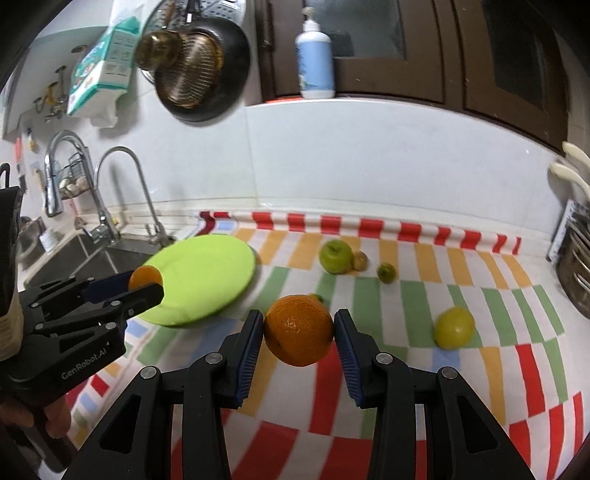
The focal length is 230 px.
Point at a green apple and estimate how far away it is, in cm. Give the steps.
Location: (336, 255)
Edge pixels: (336, 239), (336, 274)
Apparent span = 274 - 239 = 35 px
Real span ≈ 4.9 cm
Depth = focal length * real span / apparent span = 230 * 4.9 / 35 = 32.2 cm
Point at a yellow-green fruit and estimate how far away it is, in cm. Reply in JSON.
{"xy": [455, 324], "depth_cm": 19.2}
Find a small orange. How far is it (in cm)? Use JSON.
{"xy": [298, 324], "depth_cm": 10.9}
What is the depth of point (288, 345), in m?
0.108
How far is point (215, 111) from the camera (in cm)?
34.2
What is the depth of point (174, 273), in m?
0.350
